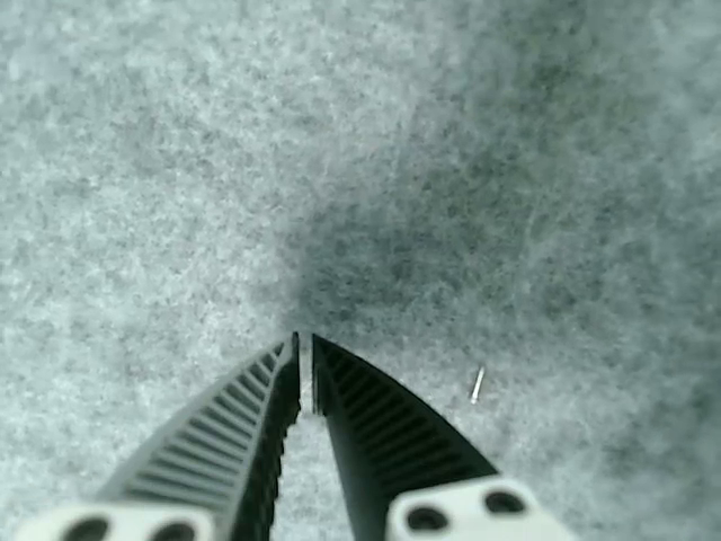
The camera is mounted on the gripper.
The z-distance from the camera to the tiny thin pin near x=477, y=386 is 0.12 m.
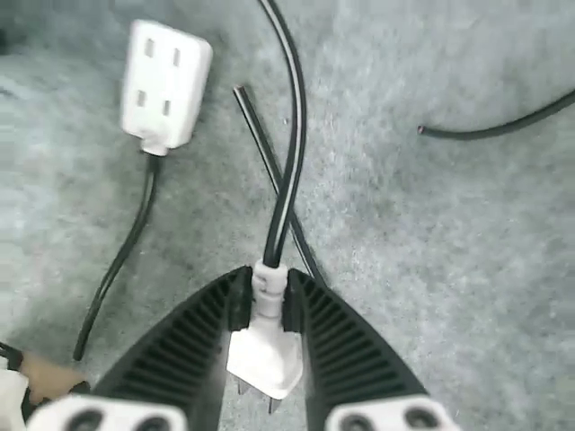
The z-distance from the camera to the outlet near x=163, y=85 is 0.19 m.
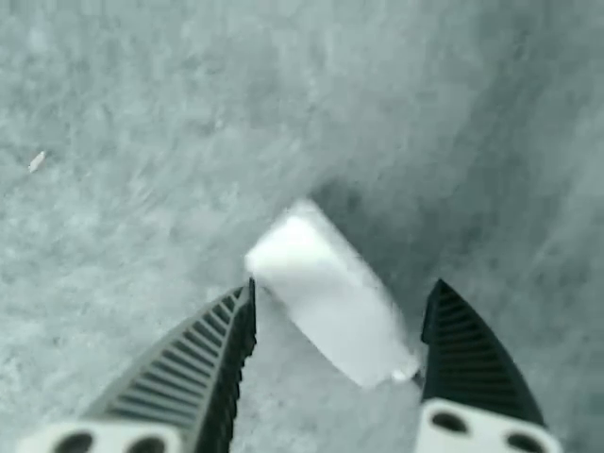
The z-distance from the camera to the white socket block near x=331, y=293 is 0.11 m.
